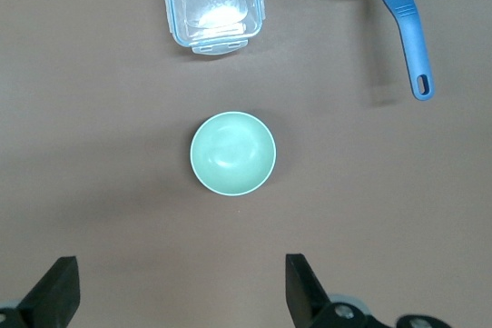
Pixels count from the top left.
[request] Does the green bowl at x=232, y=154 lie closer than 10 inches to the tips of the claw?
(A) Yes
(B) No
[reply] B
